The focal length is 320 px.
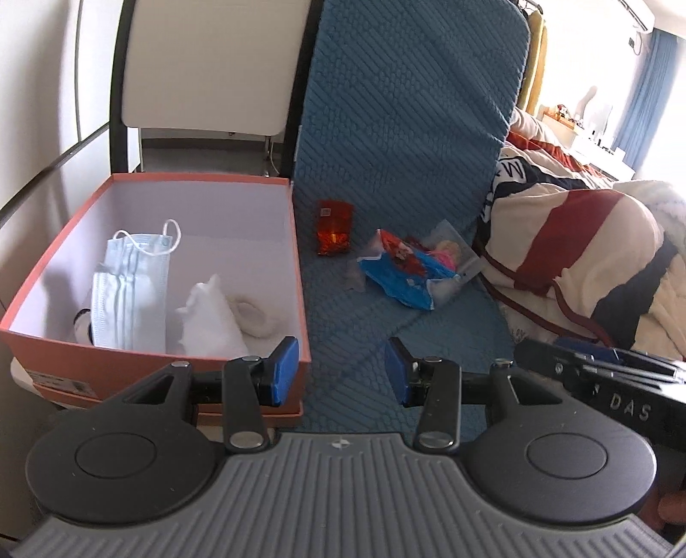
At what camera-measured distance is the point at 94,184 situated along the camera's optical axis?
1.904 feet

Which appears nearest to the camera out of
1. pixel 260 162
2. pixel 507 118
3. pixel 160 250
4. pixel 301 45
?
pixel 160 250

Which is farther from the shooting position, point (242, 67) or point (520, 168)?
point (520, 168)

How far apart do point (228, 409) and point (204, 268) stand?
42.5 centimetres

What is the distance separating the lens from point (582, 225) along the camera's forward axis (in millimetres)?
381

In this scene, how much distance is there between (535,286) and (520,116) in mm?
498

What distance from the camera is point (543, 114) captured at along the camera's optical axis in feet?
6.502

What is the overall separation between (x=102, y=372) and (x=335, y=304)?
32.4 centimetres

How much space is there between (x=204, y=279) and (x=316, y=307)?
6.65 inches

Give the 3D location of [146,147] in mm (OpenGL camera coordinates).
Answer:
(-1256, 787, -1682)

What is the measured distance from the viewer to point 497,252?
52.3 cm

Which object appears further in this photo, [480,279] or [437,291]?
[480,279]

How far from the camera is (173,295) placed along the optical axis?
1.317ft

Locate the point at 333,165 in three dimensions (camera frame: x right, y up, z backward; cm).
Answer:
(-1.3, 16.0, -48.0)

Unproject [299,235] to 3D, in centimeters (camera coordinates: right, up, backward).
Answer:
(-7.2, 5.8, -53.9)

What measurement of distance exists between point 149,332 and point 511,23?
70.1 cm

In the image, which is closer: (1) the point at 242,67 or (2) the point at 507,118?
(1) the point at 242,67

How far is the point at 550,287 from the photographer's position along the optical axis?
395mm

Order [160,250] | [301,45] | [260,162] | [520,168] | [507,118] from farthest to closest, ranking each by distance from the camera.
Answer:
[260,162] → [520,168] → [507,118] → [301,45] → [160,250]

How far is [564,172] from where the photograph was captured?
0.611m

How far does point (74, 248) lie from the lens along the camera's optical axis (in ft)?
1.031

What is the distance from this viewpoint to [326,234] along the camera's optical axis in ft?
1.746

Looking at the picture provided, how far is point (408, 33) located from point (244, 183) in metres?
0.345
